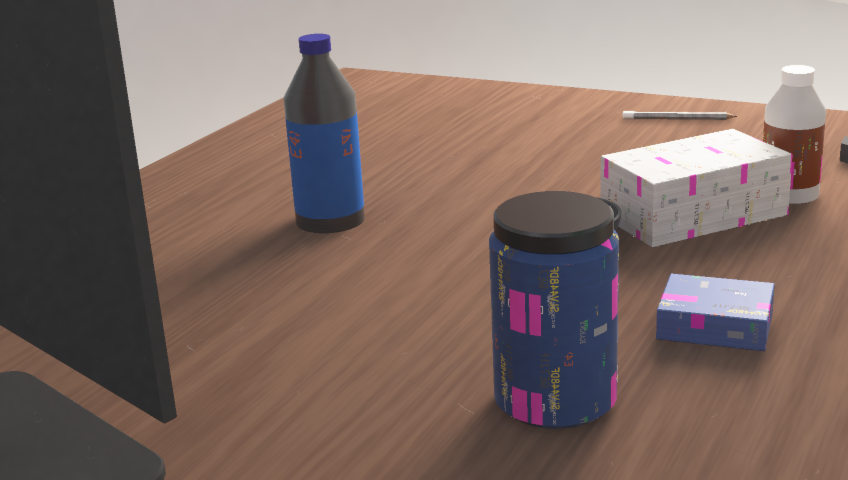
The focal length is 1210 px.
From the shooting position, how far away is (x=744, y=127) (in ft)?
4.63

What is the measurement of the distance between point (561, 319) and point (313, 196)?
0.43 m

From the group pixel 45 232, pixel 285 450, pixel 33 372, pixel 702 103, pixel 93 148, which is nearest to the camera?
pixel 93 148

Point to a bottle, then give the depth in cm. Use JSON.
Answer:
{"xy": [323, 142], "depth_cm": 114.5}

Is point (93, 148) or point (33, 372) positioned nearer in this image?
point (93, 148)

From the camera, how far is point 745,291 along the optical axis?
95.7 cm

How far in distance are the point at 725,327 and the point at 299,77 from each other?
465 millimetres

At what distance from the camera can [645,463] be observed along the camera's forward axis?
79.2cm

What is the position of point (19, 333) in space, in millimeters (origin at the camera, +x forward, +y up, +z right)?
(689, -53, -230)

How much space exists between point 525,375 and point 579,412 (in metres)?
0.05

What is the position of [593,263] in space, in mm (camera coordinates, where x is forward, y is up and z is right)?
(787, -15, 110)

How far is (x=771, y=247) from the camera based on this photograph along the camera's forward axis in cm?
109.7

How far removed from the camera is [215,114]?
391.2 centimetres

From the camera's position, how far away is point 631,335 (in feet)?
3.13

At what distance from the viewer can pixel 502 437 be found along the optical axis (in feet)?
2.72

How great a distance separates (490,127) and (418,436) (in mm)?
687

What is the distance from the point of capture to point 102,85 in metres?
0.53

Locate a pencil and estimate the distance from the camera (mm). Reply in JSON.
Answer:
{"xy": [678, 115], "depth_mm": 1448}
